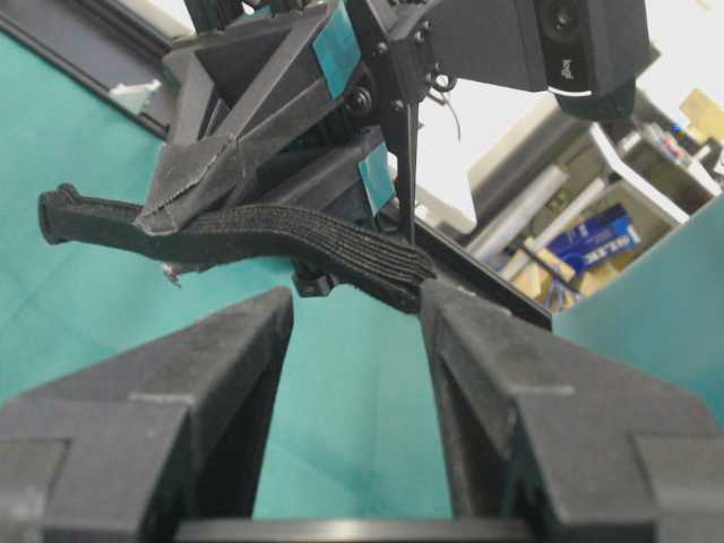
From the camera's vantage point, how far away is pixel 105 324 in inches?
17.72

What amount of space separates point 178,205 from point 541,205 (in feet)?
10.30

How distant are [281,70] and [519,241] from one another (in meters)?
3.10

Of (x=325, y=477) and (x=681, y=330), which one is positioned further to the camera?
(x=681, y=330)

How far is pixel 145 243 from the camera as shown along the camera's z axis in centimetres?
16.2

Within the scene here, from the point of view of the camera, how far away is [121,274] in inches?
19.30

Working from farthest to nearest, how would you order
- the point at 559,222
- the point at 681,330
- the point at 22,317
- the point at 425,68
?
the point at 559,222
the point at 681,330
the point at 22,317
the point at 425,68

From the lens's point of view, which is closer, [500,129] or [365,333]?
[365,333]

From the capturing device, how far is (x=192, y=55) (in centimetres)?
20.2

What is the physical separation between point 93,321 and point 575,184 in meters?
3.04

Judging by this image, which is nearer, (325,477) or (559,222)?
(325,477)

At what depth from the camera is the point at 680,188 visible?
2.66 metres

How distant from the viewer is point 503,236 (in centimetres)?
321.8

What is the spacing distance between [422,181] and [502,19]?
93.0cm

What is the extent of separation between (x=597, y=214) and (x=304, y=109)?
2848 mm

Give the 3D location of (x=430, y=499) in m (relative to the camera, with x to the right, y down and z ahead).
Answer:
(0.051, 0.154, 0.524)

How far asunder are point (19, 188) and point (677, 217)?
7.987 ft

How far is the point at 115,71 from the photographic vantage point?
2.257 feet

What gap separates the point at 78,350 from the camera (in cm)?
42.3

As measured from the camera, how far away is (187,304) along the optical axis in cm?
51.0

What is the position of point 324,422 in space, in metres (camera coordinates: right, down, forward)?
(-0.024, 0.097, 0.512)

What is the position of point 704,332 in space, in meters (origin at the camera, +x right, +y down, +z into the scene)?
(0.310, 0.044, 0.661)

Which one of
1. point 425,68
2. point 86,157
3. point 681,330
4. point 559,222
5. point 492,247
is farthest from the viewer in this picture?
point 492,247
